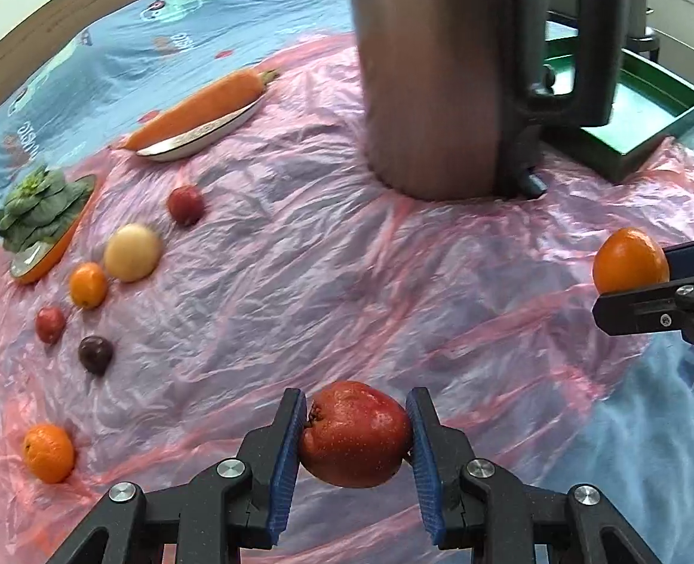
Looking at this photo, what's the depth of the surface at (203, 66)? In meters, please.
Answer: 0.62 m.
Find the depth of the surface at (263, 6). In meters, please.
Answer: Roughly 0.94 m from the viewpoint.
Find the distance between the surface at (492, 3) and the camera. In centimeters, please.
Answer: Roughly 14 cm from the viewpoint.
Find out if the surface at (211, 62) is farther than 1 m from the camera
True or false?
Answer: False
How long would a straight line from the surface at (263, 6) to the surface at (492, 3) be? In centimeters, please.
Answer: The distance is about 116 cm.
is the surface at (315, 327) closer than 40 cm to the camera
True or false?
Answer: True
